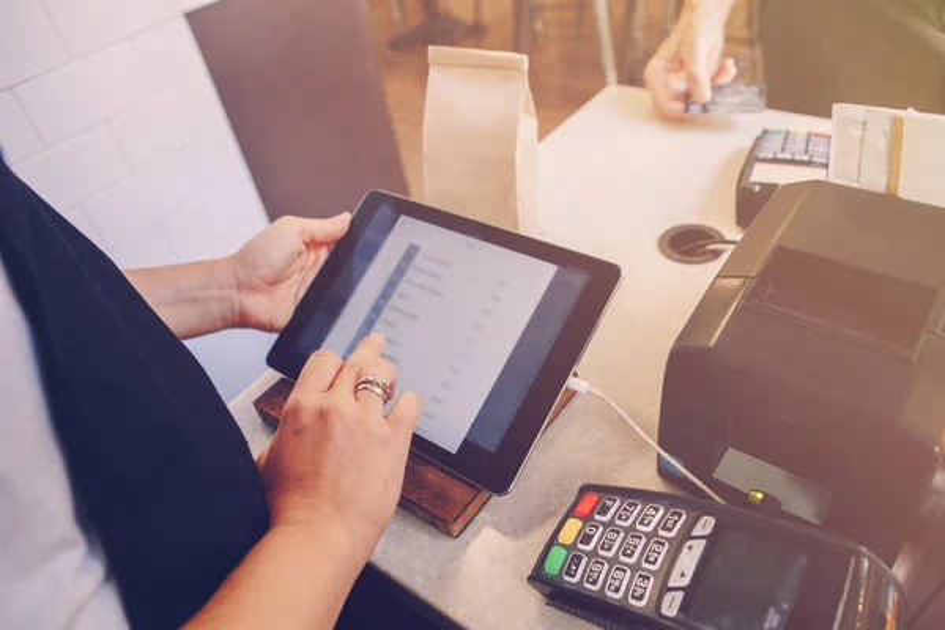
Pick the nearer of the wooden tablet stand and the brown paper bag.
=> The wooden tablet stand is nearer the lens.
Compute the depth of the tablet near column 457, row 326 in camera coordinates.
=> The depth is 762 millimetres.
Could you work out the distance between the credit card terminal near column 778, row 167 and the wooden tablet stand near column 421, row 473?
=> Estimated: 527 millimetres.
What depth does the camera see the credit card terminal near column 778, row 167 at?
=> About 992 millimetres.
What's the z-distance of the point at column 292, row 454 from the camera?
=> That's 707 millimetres.
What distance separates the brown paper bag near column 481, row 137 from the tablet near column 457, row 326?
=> Roughly 226 millimetres in a straight line.
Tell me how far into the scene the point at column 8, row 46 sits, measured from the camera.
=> 1240 millimetres or so.
